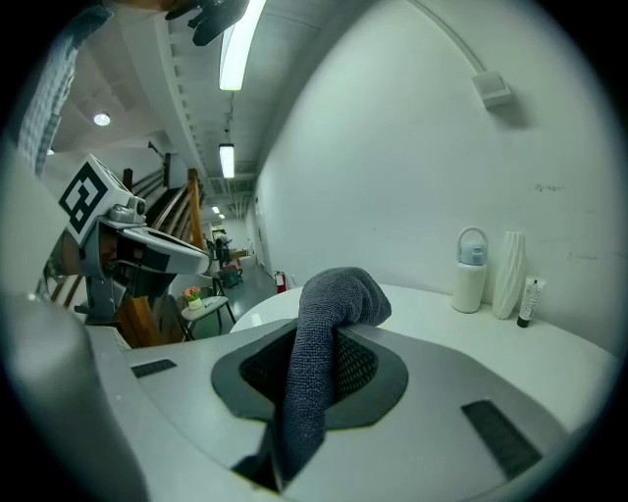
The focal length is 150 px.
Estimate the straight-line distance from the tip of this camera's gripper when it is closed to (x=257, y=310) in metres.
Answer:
0.446

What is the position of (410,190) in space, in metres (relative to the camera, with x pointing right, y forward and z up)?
(0.335, 0.437, 0.204)

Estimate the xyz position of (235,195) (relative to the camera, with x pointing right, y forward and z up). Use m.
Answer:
(-2.082, 3.539, 1.442)

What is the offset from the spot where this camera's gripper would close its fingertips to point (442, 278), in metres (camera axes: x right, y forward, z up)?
(0.419, 0.276, -0.041)

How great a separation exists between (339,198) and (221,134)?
226.9cm

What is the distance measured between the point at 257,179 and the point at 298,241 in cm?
236.9

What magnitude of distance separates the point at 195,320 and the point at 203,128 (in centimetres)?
236.1

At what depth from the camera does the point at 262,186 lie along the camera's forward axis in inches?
101.51

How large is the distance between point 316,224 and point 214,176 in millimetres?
3119

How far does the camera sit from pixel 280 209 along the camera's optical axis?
1.791 m

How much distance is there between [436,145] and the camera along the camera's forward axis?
319 mm

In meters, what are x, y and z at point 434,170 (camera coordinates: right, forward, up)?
(0.373, 0.349, 0.247)

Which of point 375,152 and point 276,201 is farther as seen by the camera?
point 276,201

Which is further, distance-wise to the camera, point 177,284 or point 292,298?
point 177,284

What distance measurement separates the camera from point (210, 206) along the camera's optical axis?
3.472 m

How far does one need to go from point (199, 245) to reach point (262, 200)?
1.428 metres

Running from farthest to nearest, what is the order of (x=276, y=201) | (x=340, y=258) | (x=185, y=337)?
1. (x=276, y=201)
2. (x=185, y=337)
3. (x=340, y=258)

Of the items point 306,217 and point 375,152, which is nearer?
point 375,152

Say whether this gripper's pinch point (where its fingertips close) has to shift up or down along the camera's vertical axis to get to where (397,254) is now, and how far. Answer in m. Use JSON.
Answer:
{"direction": "up", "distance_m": 0.035}

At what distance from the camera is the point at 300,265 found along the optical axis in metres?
1.468

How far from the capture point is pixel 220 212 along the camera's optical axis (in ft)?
11.934

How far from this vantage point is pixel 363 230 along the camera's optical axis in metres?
0.670

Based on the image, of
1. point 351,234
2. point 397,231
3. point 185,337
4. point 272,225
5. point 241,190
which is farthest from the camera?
point 241,190

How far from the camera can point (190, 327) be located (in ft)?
4.432

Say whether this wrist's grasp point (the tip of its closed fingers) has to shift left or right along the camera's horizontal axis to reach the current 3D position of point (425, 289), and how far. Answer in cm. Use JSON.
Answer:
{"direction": "right", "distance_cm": 39.9}

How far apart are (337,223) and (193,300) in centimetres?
136.7

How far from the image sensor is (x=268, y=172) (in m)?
2.076
